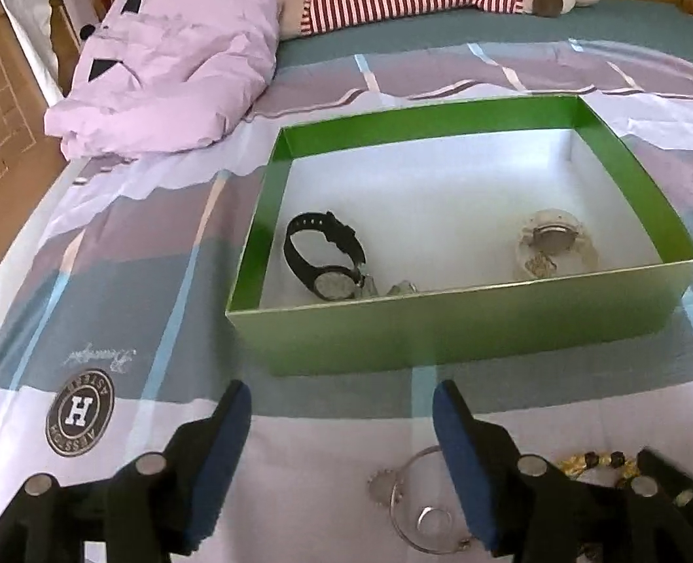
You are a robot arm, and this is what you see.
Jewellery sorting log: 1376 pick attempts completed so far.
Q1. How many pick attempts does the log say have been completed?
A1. 1376 pick attempts

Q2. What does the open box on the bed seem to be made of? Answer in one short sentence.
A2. It seems to be made of cardboard.

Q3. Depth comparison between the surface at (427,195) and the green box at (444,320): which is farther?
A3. It's the surface at (427,195).

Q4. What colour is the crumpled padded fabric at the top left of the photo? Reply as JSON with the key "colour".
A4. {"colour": "pink"}

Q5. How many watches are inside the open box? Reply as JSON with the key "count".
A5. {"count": 2}

